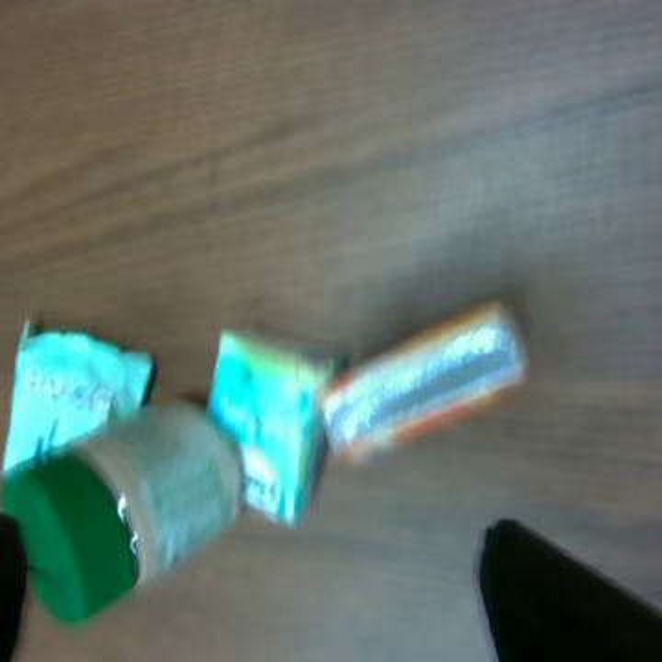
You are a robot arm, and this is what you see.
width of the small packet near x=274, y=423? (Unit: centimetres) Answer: ~5.0 centimetres
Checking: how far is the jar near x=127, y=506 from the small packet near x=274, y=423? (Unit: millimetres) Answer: ~68 millimetres
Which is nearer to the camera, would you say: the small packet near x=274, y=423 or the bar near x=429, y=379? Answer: The bar
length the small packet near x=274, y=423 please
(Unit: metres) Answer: ~0.075 metres
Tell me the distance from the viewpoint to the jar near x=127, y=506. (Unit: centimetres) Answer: ~22.4 centimetres
